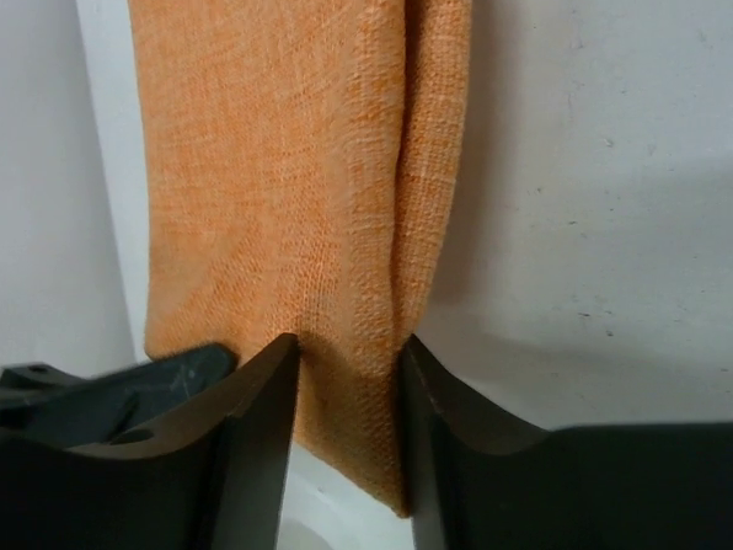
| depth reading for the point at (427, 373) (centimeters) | 10.6 |
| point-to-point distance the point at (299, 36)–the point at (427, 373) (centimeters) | 10.7 |
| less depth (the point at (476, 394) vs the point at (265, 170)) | point at (476, 394) |
